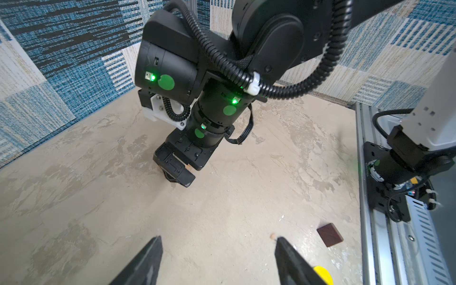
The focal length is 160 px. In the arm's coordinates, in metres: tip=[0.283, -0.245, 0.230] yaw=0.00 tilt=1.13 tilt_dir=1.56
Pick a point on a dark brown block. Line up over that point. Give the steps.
Dark brown block: pixel (328, 233)
Going straight down, the gripper lands at: (214, 256)
Error right in the image ~ 0.213 m
Error up in the image ~ 0.030 m
Image right, in the arm's axes = (cos(yaw), sin(yaw)) = (cos(0.00), sin(0.00)) = (1.000, 0.000)
Image up, in the arm's axes = (-sin(yaw), cos(yaw)) = (0.000, 1.000)
Move = error right * image right + error up * image up = 0.213 * (1.000, 0.000) + 0.030 * (0.000, 1.000) = (0.213, 0.030) m
New position = tip + move = (0.283, -0.245) + (0.213, 0.030) = (0.496, -0.215) m
Distance to move = sqrt(0.213**2 + 0.030**2) = 0.215 m
Lined up already (within 0.02 m)? 0.215 >= 0.02, so no
